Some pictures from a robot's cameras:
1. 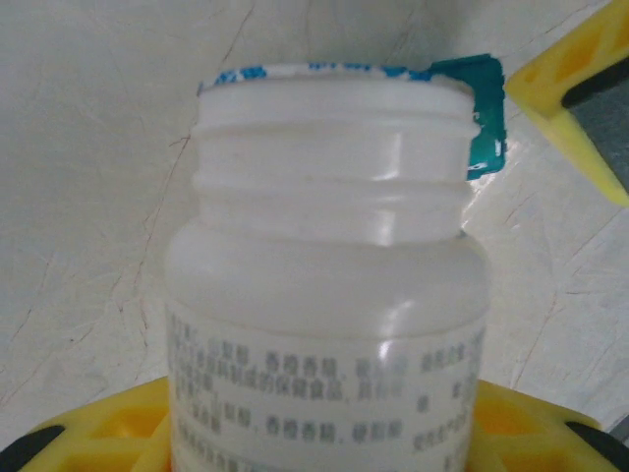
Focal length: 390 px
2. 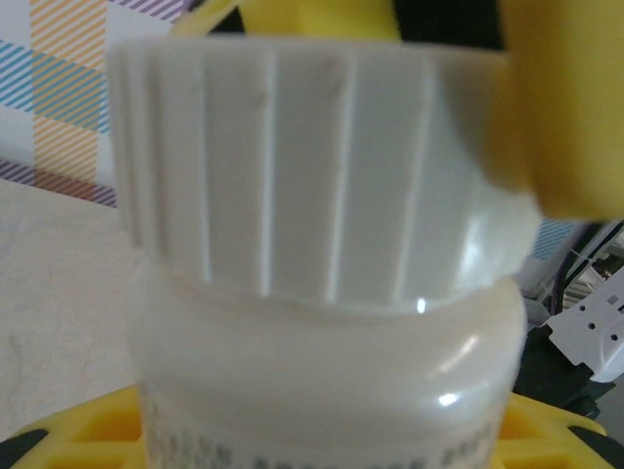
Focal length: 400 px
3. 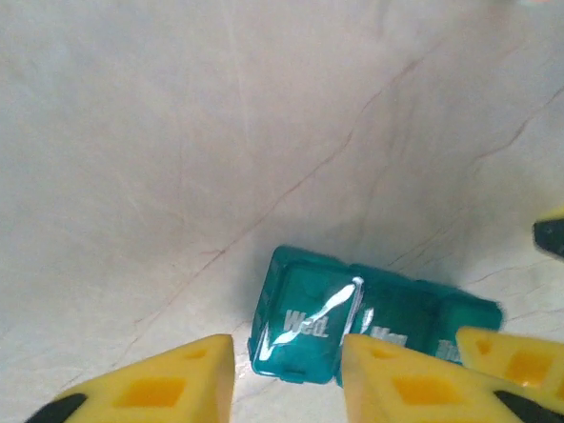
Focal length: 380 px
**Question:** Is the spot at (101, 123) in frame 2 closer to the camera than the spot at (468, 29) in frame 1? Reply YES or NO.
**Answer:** NO

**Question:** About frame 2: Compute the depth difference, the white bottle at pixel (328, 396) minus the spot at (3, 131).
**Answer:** -51.2cm

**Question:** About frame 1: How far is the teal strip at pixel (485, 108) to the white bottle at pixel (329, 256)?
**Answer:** 11.0cm

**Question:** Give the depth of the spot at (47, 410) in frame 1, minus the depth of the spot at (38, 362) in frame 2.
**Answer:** -18.6cm

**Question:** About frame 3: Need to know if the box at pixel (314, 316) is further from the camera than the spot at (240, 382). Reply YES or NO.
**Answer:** NO

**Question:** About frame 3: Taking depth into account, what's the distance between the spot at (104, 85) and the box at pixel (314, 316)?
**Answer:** 9.6cm

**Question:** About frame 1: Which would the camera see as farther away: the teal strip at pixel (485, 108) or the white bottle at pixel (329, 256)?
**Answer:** the teal strip

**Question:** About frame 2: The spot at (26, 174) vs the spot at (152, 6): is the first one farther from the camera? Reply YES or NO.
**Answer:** YES

